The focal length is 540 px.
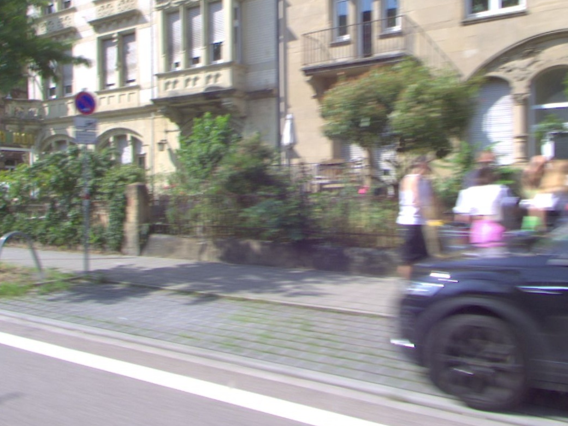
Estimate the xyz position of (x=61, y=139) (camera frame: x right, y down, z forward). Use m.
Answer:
(-9.74, -3.10, 23.92)

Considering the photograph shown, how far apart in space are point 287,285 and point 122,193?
5.77 meters

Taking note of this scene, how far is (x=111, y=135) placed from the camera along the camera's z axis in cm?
2192

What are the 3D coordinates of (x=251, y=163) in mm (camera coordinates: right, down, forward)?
(-670, -987, 11089)

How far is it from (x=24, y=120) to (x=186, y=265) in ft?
56.0

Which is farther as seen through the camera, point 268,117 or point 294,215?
point 268,117

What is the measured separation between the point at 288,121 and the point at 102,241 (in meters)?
6.82

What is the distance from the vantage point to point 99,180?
43.0 feet

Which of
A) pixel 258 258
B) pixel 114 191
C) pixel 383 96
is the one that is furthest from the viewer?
pixel 114 191

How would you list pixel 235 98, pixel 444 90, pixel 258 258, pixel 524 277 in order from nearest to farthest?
pixel 524 277, pixel 444 90, pixel 258 258, pixel 235 98

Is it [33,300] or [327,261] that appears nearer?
[33,300]

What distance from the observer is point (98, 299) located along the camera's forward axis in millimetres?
7818

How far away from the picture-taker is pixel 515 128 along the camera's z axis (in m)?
13.3

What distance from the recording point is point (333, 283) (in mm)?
8308

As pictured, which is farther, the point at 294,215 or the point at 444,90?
the point at 294,215

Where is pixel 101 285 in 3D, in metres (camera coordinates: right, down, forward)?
(-2.92, 1.12, 8.83)

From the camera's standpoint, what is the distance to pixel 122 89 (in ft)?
69.6

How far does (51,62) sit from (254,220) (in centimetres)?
490

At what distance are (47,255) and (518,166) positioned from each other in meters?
11.4

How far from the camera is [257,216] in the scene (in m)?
10.6

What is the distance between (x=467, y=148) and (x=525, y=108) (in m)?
1.72

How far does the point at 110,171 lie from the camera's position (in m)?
13.1

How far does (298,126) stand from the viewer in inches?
656
